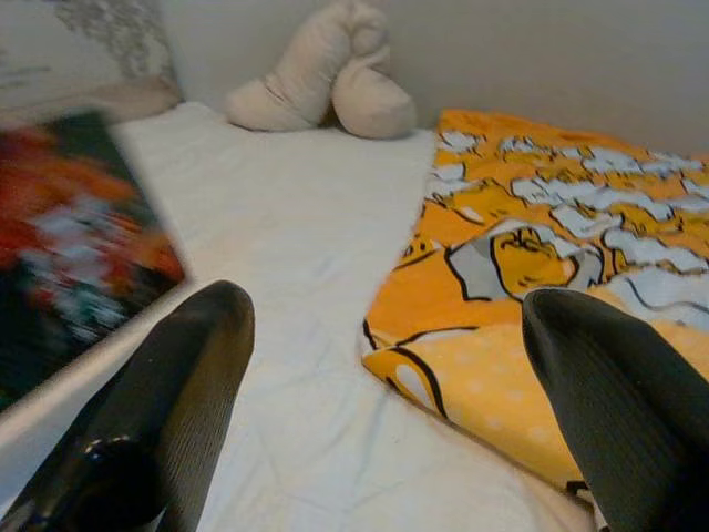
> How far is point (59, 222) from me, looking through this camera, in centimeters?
24.4 cm
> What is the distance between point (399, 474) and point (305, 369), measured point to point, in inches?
4.6 in
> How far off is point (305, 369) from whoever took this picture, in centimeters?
36.3 cm
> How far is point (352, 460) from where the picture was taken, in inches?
11.4 in
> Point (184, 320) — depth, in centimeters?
7.7 cm
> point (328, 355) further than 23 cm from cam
yep
